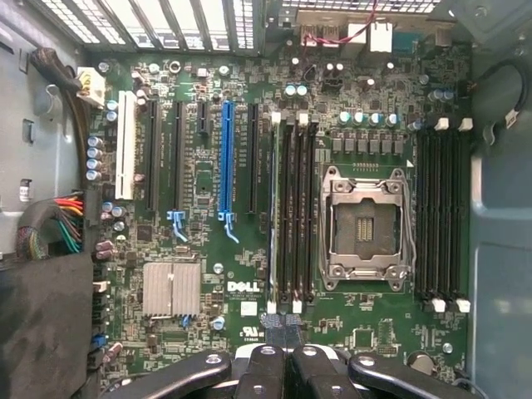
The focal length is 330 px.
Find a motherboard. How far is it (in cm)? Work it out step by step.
Position in the image: (283, 189)
Opposite edges: (101, 208), (467, 209)
Apparent span = √((467 − 101)² + (209 − 208)²) = 366 px
Actual span ≈ 30.9 cm
Distance = focal length × actual span ÷ apparent span = 330 × 30.9 ÷ 366 = 27.9 cm
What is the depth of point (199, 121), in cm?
26.7
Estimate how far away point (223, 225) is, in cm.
27.6
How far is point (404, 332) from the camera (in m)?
0.28
